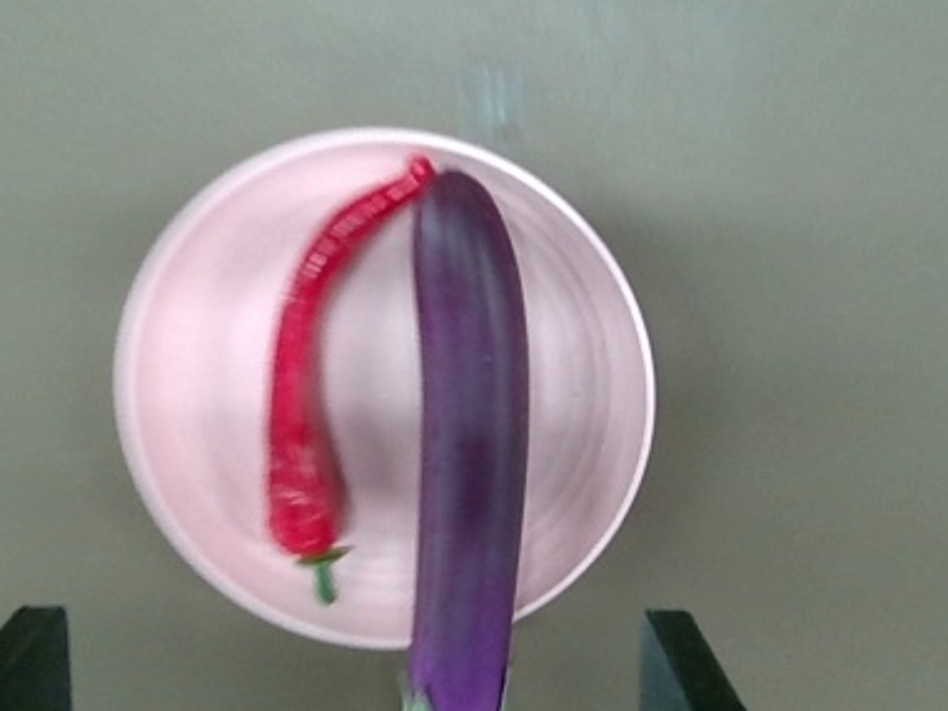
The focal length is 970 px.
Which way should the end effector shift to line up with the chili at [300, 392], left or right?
left
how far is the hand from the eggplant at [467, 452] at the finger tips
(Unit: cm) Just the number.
15.1
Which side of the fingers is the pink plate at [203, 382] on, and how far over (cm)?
left 7.4
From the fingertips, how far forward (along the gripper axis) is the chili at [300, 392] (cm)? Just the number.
21.1
